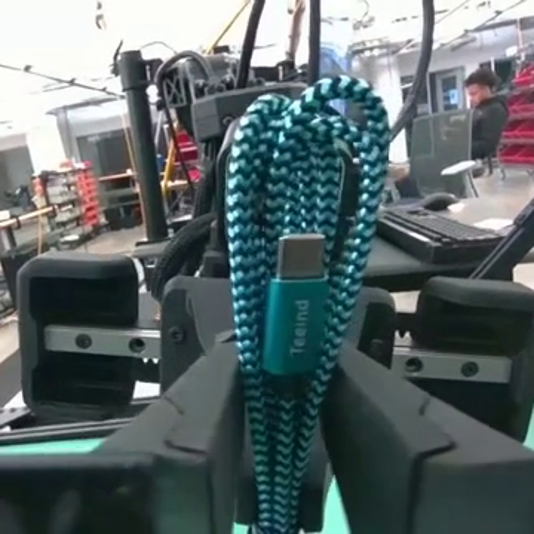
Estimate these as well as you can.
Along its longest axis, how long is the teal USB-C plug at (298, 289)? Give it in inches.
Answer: ~1.0in
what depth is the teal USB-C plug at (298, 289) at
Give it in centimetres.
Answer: ~8.2cm
